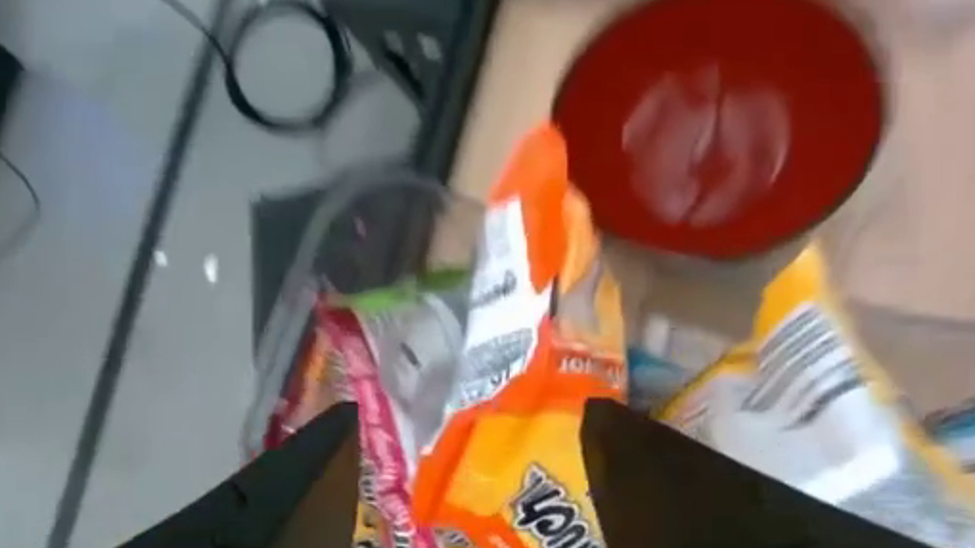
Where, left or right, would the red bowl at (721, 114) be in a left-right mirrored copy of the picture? left
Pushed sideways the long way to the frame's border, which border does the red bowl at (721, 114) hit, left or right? left
